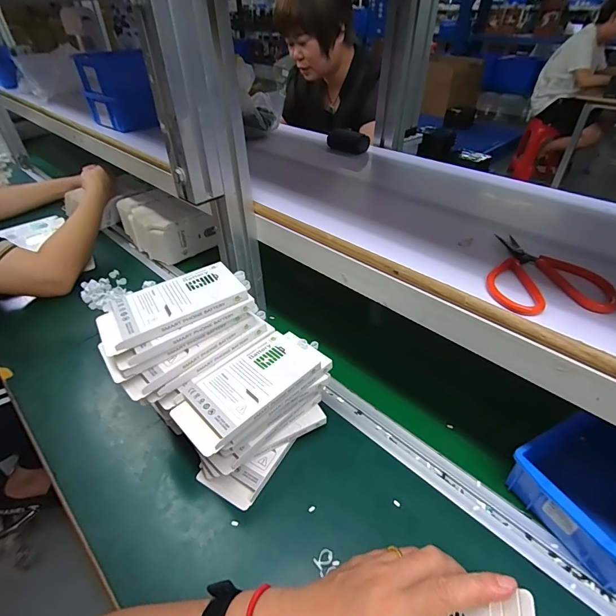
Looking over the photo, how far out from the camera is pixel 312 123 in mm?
1206

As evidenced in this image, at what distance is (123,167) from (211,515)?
79.3 cm

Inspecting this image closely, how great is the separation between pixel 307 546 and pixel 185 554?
12.4 centimetres

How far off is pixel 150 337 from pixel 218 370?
0.082 meters

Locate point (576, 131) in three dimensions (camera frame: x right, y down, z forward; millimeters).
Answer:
(1534, -1009, 2112)

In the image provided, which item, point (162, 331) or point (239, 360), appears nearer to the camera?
point (162, 331)

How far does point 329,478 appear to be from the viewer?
0.428 metres

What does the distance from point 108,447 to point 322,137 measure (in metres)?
0.572

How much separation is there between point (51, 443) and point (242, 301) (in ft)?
1.025

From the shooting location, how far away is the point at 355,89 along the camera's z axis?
1089mm

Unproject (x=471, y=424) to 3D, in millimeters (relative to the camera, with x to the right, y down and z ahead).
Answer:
(310, 221, 703)

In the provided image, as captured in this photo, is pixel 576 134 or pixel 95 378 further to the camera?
pixel 576 134

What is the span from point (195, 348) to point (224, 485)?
159 mm

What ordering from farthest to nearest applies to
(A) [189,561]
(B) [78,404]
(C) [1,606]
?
(C) [1,606], (B) [78,404], (A) [189,561]

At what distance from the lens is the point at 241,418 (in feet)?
1.189

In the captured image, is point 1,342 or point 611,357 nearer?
point 611,357

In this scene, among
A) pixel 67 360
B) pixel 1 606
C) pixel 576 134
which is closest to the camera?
pixel 67 360

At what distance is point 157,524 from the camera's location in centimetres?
39.7

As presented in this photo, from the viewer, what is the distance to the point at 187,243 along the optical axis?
761 mm

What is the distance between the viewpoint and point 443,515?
0.392 meters

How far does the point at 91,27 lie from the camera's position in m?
0.720

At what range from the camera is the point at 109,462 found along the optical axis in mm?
449

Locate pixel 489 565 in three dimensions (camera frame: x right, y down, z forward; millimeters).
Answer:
(174, 246, 353)
